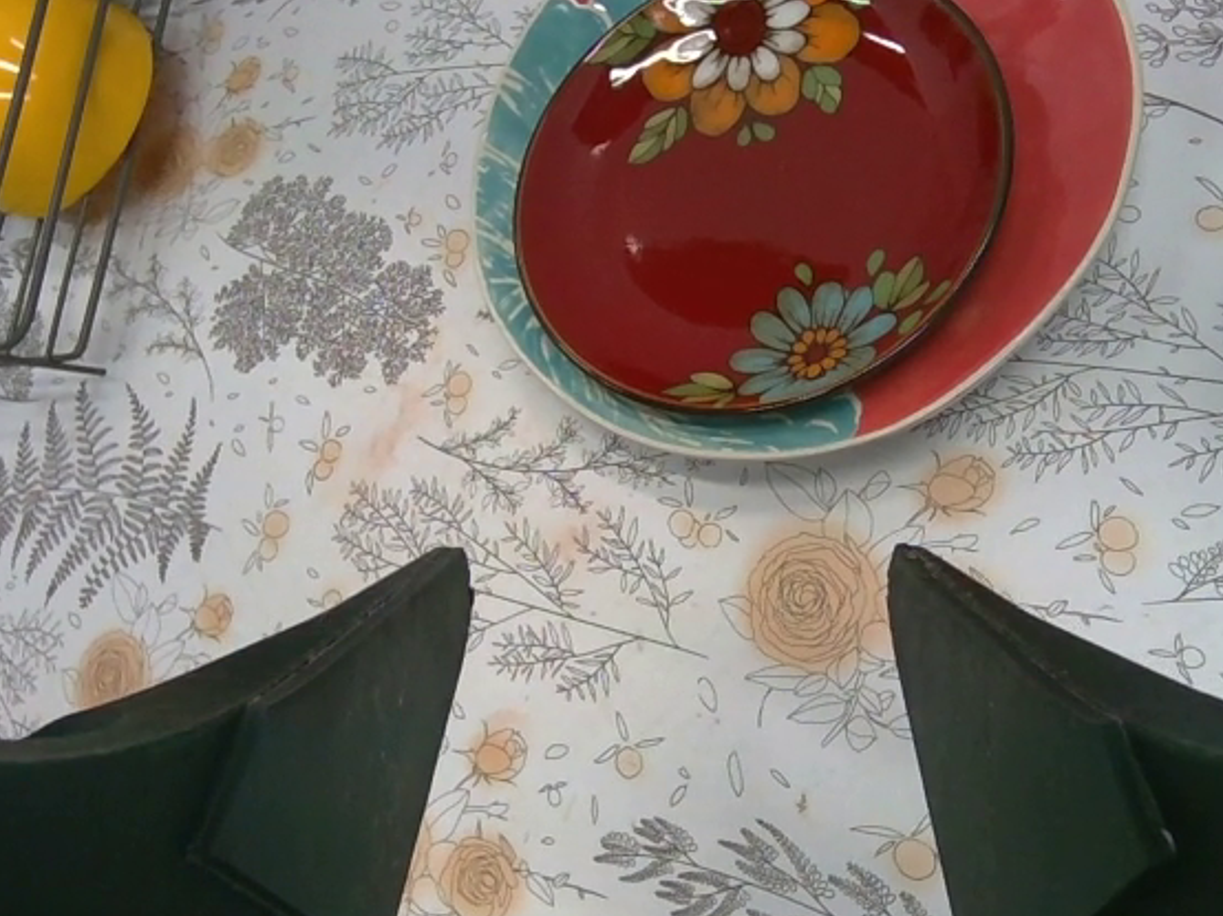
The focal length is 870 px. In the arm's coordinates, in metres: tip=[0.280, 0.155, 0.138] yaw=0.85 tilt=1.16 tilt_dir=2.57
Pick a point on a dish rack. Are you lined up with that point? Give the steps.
Dish rack: at (38, 268)
Spot straight below the gripper: (819, 620)
Error right in the picture ≈ -0.331 m
Error up in the picture ≈ 0.157 m
Picture right, in the arm's axes = (cos(yaw), sin(yaw)) = (cos(0.85), sin(0.85)) = (0.660, 0.751)
Picture up, in the arm's axes = (-sin(yaw), cos(yaw)) = (-0.751, 0.660)
Move = error right × picture right + error up × picture up = -0.331 × (0.660, 0.751) + 0.157 × (-0.751, 0.660) = (-0.336, -0.145) m
New position = tip + move = (0.280, 0.155) + (-0.336, -0.145) = (-0.056, 0.010) m
Length of the move = √((-0.336)² + (-0.145)²) = 0.366 m
Lined up (within 0.02 m)? 0.366 ≥ 0.02, so no
